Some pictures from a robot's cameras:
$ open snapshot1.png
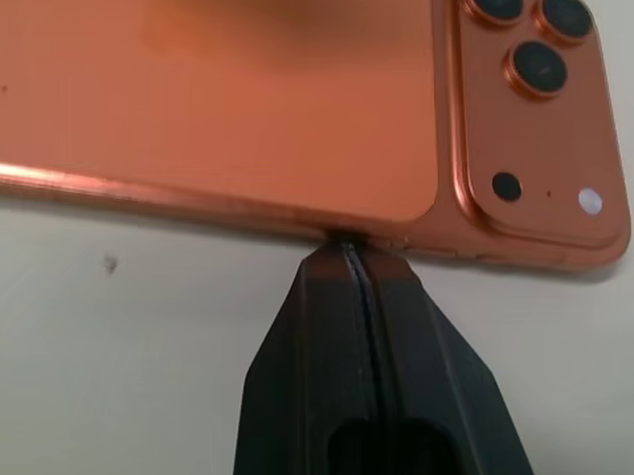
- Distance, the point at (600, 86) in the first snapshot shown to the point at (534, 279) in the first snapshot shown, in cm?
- 4.8 cm.
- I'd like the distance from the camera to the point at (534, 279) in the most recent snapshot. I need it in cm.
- 10.8 cm.
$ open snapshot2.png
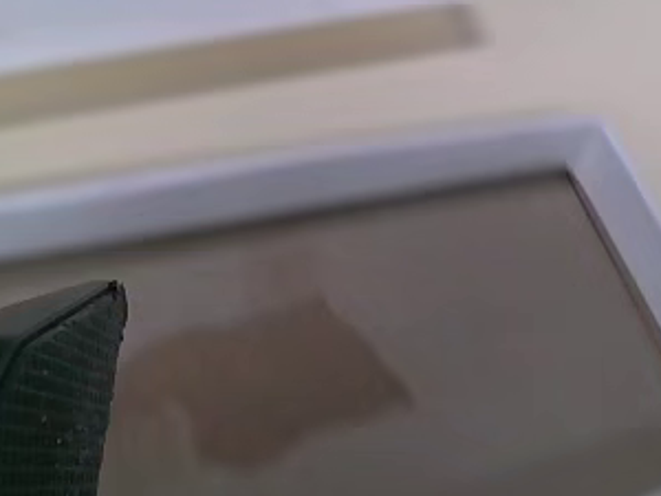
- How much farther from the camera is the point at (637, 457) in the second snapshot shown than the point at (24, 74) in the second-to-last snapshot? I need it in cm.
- 9.7 cm.
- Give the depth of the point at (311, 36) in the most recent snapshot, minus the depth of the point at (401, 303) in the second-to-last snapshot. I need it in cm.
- 16.7 cm.
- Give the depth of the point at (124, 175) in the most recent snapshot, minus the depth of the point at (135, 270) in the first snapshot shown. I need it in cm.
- 11.1 cm.
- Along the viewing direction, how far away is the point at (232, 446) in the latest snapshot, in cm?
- 16.8 cm.
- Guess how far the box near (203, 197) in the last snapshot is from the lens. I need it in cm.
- 19.6 cm.
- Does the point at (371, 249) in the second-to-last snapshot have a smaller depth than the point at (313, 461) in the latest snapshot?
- Yes.
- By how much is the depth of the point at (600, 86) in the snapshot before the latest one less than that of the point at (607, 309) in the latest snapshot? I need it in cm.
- 8.6 cm.
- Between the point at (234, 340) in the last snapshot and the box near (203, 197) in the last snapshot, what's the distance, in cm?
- 3.5 cm.
